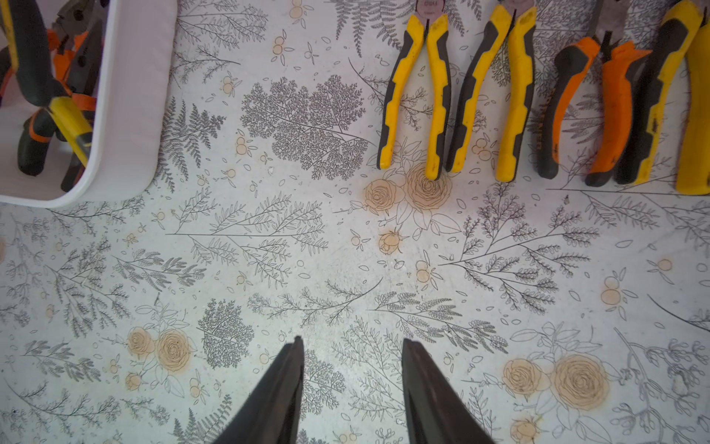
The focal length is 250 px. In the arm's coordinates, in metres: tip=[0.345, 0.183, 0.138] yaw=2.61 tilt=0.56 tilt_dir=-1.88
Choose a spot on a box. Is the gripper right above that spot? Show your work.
Box: at (130, 96)
Spot straight below the gripper: (370, 290)
Error right in the image ≈ -0.204 m
Error up in the image ≈ 0.155 m
Image right, in the arm's axes = (cos(yaw), sin(yaw)) = (cos(2.61), sin(2.61)) = (-0.862, 0.507)
Image up, in the arm's axes = (-sin(yaw), cos(yaw)) = (-0.507, -0.862)
Move = error right × image right + error up × image up = -0.204 × (-0.862, 0.507) + 0.155 × (-0.507, -0.862) = (0.097, -0.237) m
New position = tip + move = (0.345, 0.183) + (0.097, -0.237) = (0.442, -0.054) m
Distance to move = √(0.097² + (-0.237)²) = 0.256 m
Lined up (within 0.02 m)? 0.256 ≥ 0.02, so no
